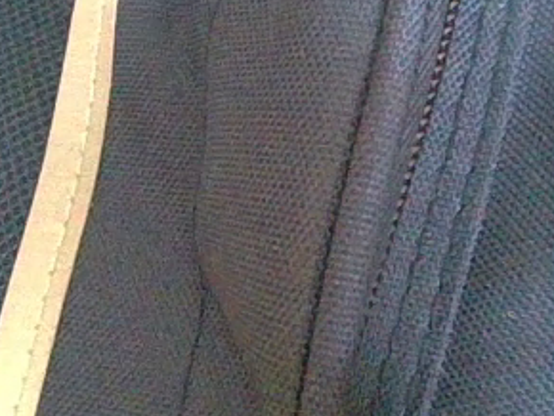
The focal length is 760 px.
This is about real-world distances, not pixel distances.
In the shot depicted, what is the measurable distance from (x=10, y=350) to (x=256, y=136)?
5.4 centimetres

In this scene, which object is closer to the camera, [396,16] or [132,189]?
[396,16]

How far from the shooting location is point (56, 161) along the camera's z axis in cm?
12.3

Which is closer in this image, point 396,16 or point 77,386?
point 396,16

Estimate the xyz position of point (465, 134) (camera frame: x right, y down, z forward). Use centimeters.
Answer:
(2.3, -0.9, 9.4)

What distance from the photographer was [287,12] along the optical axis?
9.7 cm

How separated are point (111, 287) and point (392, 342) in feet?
0.15

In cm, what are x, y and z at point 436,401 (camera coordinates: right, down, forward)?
(2.0, 2.4, 9.5)

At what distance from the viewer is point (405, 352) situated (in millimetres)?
91

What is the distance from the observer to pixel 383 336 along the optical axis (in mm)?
89

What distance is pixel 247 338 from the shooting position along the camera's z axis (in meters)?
0.09

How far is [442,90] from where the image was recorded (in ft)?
0.30

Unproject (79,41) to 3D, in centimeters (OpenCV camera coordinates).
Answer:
(-3.3, -2.8, 12.4)

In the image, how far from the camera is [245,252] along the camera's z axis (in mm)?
94

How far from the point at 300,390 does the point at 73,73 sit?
6.9 cm

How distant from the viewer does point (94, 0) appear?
4.89 inches

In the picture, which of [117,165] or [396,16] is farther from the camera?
[117,165]

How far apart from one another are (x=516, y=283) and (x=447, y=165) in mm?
19

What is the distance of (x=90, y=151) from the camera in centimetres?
12.2
